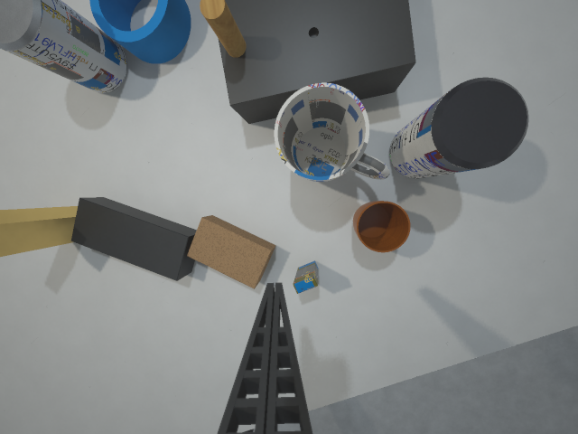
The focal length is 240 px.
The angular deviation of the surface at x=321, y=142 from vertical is 90 deg.
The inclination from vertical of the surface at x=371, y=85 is 0 deg.
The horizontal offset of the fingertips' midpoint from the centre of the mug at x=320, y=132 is 4.2 inches.
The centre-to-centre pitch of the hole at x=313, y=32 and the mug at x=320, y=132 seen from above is 4.1 inches.
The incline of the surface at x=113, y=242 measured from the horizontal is 0 deg.
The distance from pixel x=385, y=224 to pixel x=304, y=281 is 5.0 inches.
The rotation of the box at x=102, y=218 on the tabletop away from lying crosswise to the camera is 18 deg.
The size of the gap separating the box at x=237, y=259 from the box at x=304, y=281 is 1.6 inches.
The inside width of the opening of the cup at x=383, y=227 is 2.0 inches.
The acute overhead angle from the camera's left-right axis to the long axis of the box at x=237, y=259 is 24 deg.
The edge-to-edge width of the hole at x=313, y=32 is 0.4 inches.
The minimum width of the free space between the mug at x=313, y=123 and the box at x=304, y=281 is 4.0 inches.
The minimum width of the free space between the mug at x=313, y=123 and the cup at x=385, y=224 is 0.9 inches.
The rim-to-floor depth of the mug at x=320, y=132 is 4.0 inches.
